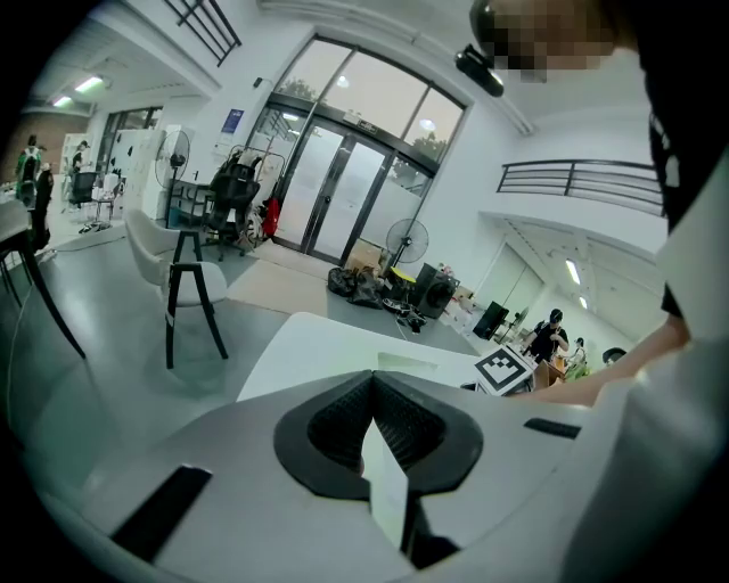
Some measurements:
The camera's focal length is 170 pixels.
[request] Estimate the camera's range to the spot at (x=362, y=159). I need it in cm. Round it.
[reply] 266 cm
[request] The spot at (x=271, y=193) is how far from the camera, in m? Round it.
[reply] 2.33 m
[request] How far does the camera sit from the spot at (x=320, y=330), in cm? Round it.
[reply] 37 cm
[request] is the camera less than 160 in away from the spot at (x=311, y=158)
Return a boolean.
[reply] true
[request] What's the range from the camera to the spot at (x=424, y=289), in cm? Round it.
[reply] 290 cm
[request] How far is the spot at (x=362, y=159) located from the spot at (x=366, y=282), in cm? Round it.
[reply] 226 cm
